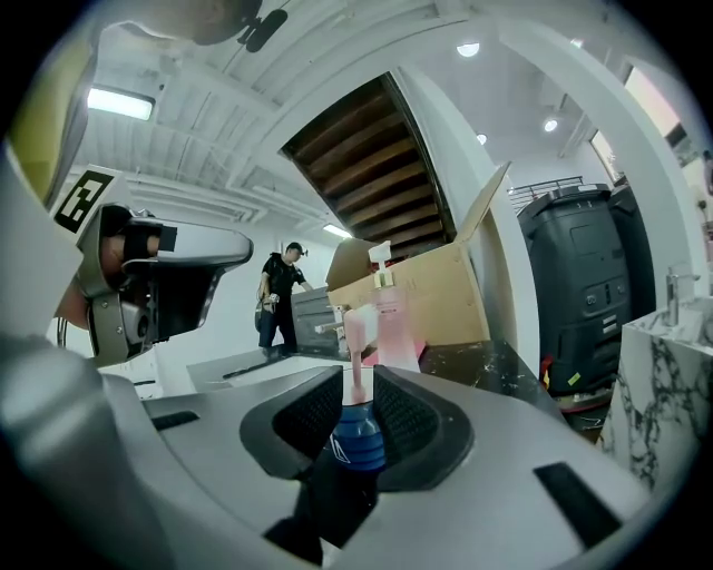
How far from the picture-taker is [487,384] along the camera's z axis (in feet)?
0.70

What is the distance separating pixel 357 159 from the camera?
1618 mm

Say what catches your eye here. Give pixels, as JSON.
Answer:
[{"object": "blue cup", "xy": [359, 436]}]

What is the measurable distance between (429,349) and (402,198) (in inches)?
74.80

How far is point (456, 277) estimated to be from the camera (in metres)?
0.41

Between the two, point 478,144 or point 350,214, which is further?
point 350,214

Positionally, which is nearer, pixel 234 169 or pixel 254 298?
pixel 234 169

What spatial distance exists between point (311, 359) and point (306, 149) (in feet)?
6.41

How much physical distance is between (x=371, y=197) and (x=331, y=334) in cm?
167.7

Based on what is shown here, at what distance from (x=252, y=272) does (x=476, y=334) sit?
274.1 centimetres

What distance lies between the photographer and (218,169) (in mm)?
1511

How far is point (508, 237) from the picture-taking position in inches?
19.45

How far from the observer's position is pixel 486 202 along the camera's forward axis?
14.24 inches

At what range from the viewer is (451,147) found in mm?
725

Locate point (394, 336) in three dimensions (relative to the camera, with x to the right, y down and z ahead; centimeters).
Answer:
(5.7, 8.3, 24.7)

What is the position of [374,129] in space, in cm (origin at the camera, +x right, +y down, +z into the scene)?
(16.7, -147.7, 129.2)

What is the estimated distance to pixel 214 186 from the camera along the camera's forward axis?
5.662 feet

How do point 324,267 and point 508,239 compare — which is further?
point 324,267
